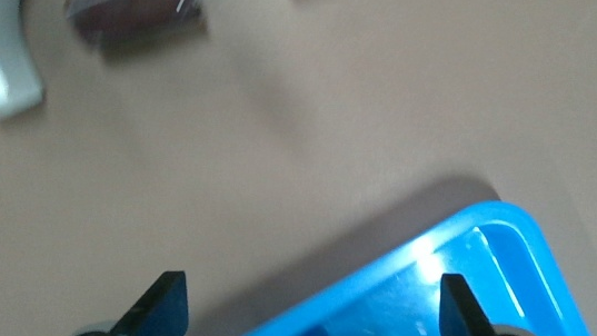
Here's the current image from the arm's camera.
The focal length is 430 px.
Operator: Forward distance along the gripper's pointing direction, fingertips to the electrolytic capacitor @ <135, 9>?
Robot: 61 mm.
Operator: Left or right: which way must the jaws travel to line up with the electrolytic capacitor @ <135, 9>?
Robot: Left.
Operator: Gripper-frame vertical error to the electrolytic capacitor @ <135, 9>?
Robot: 120 mm up.
